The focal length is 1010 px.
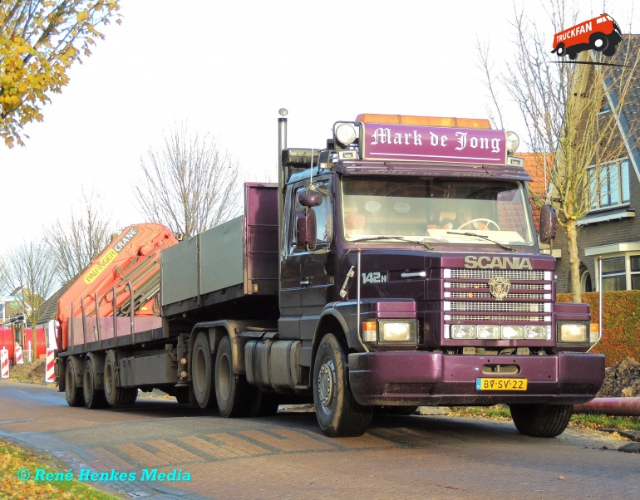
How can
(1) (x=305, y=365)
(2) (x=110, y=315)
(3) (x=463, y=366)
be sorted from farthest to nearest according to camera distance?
(2) (x=110, y=315)
(1) (x=305, y=365)
(3) (x=463, y=366)

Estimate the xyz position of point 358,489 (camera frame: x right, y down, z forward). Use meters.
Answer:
(0.30, 1.87, 7.87)

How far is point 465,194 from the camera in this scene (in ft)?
36.4

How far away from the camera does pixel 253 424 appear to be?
39.3ft

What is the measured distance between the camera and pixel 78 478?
9.00 meters

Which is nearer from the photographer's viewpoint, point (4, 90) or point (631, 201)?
point (4, 90)

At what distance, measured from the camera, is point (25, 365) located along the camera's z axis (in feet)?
157

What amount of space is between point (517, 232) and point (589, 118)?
1107 cm

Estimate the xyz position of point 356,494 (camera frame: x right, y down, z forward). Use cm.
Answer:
(27, 186, 766)

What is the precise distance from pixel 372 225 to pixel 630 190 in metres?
18.1

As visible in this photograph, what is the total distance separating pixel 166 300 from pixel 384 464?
25.9 ft

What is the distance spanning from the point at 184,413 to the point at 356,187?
7631mm

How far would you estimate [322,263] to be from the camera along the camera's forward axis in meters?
11.4

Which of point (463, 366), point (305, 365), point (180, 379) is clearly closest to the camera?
point (463, 366)

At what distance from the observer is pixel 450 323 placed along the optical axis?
32.4ft

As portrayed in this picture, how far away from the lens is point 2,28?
1013 cm

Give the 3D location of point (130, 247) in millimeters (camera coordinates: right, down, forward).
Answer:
(-3856, -59, 20500)

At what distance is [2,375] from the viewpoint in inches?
1633

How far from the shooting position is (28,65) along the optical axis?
33.2ft

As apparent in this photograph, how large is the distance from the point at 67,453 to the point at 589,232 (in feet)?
69.2

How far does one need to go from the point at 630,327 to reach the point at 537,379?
12.2 m

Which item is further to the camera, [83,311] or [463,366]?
[83,311]

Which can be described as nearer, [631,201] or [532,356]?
[532,356]
